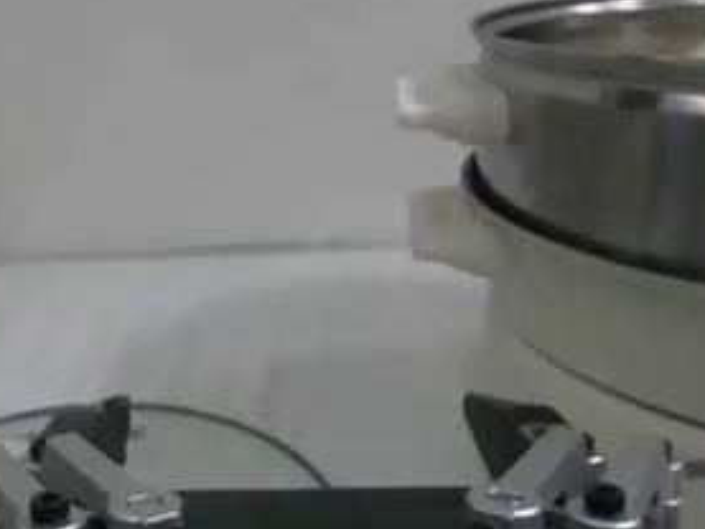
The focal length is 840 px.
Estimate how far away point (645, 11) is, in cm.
46.0
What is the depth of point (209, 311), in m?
0.630
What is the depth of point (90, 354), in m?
0.574
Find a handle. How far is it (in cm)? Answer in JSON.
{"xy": [449, 100], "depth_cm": 34.8}
